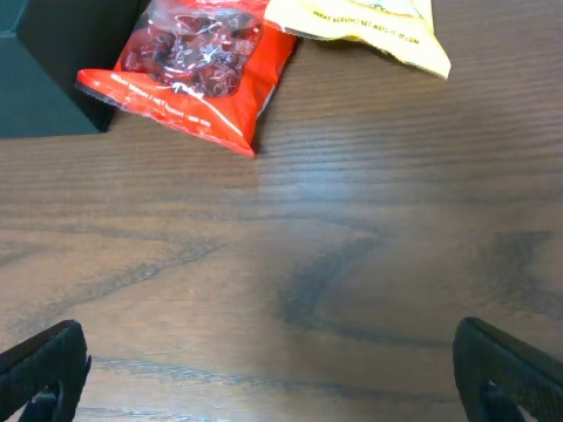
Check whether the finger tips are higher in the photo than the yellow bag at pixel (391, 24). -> No.
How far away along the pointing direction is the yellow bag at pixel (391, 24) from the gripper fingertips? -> 16.3 centimeters.
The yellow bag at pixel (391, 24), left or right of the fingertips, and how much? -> Right by 7.0 centimeters.
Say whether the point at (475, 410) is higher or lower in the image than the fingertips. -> Lower.
